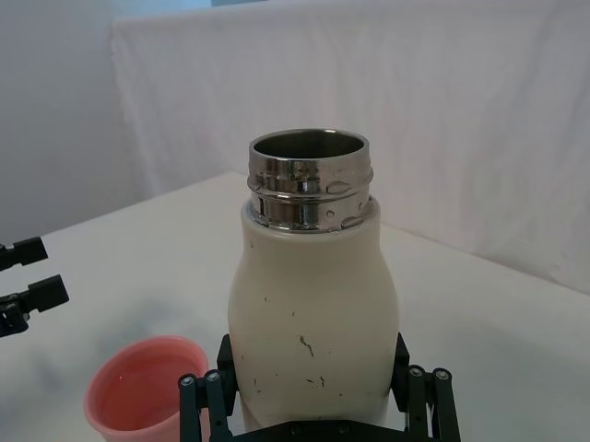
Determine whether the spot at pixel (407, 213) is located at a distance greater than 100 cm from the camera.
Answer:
nope
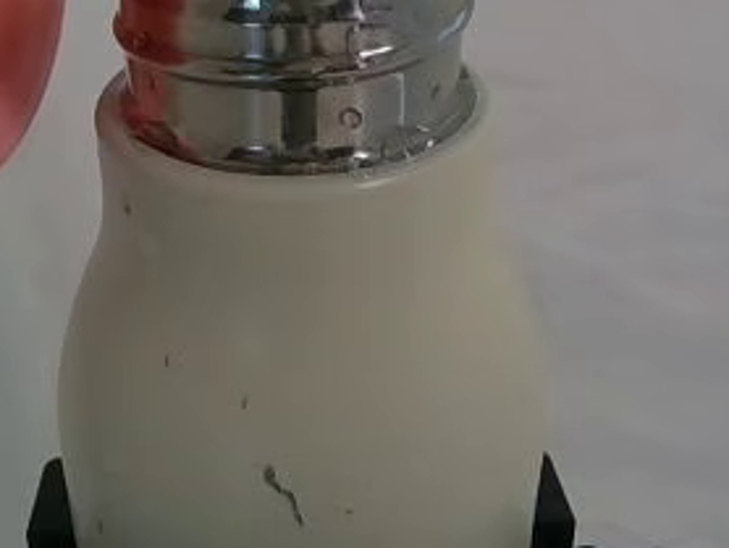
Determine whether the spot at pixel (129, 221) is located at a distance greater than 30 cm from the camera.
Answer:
nope
